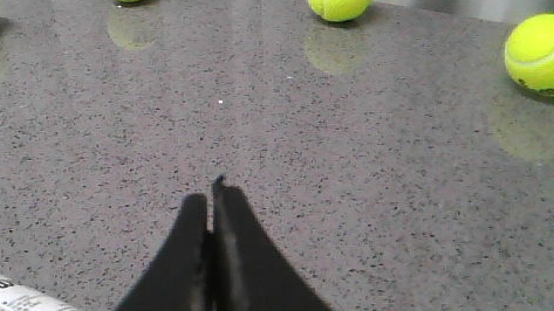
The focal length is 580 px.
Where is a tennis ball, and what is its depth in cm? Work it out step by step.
Position in the image: (544, 46)
Opposite edges: (543, 14), (543, 94)
Size in the image = 94 - 14 = 80 px
True size ~ 6.6 cm
Depth = focal length * true size / size in the image = 580 * 6.6 / 80 = 47.9 cm
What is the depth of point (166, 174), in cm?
42.2
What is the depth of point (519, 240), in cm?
35.9
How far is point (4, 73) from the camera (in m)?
0.556
